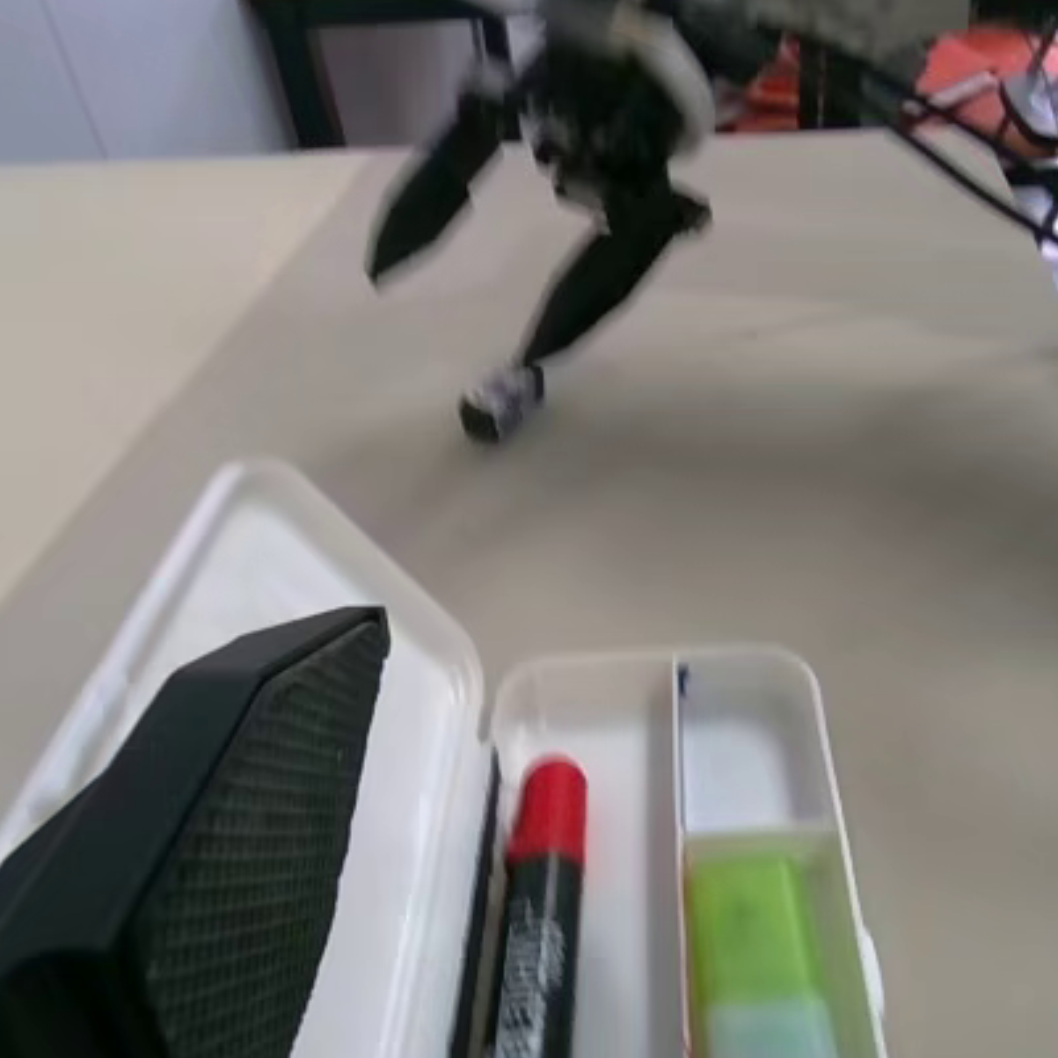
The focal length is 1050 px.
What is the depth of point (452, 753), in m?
0.258
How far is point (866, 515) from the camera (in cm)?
34.9
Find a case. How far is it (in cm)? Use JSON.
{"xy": [700, 747], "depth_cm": 27.1}
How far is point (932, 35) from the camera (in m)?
0.346
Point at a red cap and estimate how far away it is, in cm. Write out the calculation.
Location: (552, 795)
Edge pixels: (520, 809), (583, 811)
Size in the image = sqrt((583 - 520)**2 + (811 - 809)**2) = 63 px
Real size ~ 1.5 cm
Depth = focal length * real size / size in the image = 1050 * 1.5 / 63 = 25.0 cm
